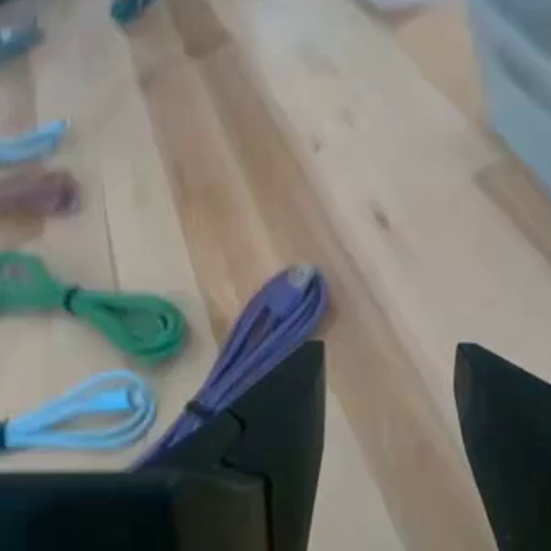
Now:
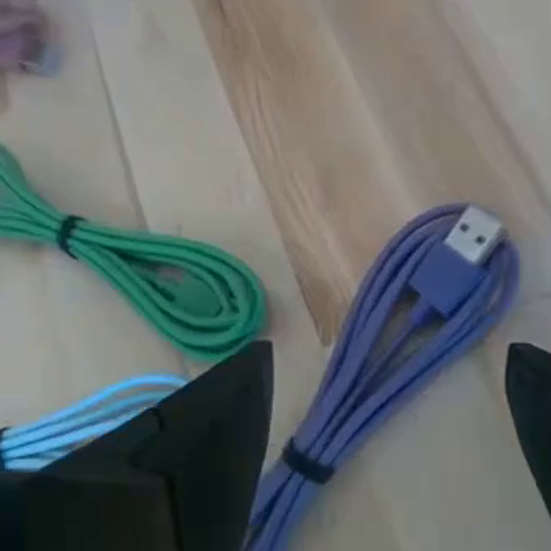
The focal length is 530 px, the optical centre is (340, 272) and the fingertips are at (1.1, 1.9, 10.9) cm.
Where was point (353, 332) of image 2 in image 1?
[235, 336]
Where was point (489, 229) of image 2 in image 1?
[307, 268]
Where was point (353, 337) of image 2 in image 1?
[235, 339]
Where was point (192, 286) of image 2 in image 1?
[144, 321]
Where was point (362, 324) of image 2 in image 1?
[240, 331]
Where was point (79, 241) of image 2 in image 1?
[78, 300]
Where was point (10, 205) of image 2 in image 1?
[36, 284]
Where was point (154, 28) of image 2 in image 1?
[141, 184]
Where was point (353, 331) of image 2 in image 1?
[235, 335]
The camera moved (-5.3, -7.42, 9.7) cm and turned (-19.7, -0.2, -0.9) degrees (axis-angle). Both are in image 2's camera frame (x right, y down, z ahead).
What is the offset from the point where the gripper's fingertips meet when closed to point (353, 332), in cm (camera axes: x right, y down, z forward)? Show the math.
Same point in image 1: (235, 336)
Lens distortion: small
Without the rotation = (235, 336) rotated by (19.7, 0.2, 0.9) degrees = (235, 150)
Shift in y = 150 - 332 = -182 px
Pixels from centre = 150 - 272 = -122 px
Depth = (focal length * move down - pixels from centre * move ahead) / shift = (530 * (-7.42) - (-122) * 9.7) / (-182) = (-3932.6 - (-1183.4)) / (-182) = -2749.2 / (-182) = 15.1 cm
Right of the camera = (x - centre x) * depth / focal length = (353 - 340) * 15.1 / 530 = 0.4 cm
Down from the camera = (y - centre y) * depth / focal length = (332 - 272) * 15.1 / 530 = 1.7 cm
From the fingertips = (right, down, depth) - fingertips = (0.4, 1.7, 15.1) - (1.1, 1.9, 10.9) = (-0.7, -0.2, 4.2) cm
Would the fingertips close on that exact spot? no
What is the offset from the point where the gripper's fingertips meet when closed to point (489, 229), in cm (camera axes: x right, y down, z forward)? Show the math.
Same point in image 1: (307, 268)
Lens distortion: small
Without the rotation = (307, 268) rotated by (19.7, 0.2, 0.9) degrees = (308, 77)
Shift in x = 308 - 489 = -181 px
Pixels from centre = 308 - 340 = -32 px
Depth = (focal length * move right - pixels from centre * move ahead) / shift = (530 * (-5.3) - (-32) * 9.7) / (-181) = (-2809 - (-310.4)) / (-181) = -2498.6 / (-181) = 13.8 cm
Right of the camera = (x - centre x) * depth / focal length = (489 - 340) * 13.8 / 530 = 3.9 cm
Down from the camera = (y - centre y) * depth / focal length = (229 - 272) * 13.8 / 530 = -1.1 cm
From the fingertips = (right, down, depth) - fingertips = (3.9, -1.1, 13.8) - (1.1, 1.9, 10.9) = (2.8, -3.0, 2.9) cm
Would the fingertips close on that exact spot? no
